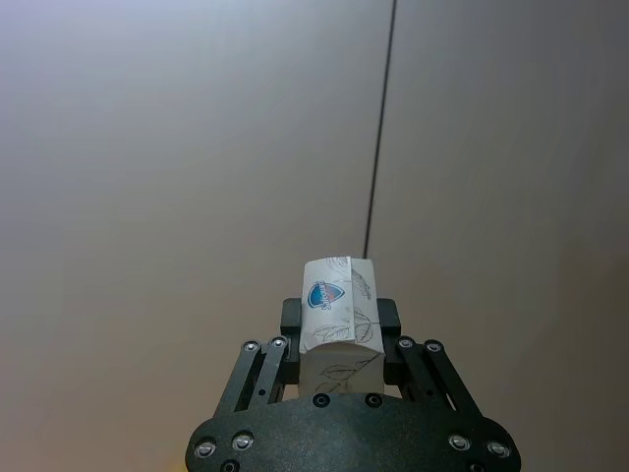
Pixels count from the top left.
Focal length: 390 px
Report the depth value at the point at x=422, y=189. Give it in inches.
18.9 in
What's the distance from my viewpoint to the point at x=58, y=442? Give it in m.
0.427 m
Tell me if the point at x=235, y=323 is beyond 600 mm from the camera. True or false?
False
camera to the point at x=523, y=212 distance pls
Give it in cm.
48.8 cm
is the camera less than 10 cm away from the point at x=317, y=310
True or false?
False
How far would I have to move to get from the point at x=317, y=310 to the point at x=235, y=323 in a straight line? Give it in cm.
31.5 cm
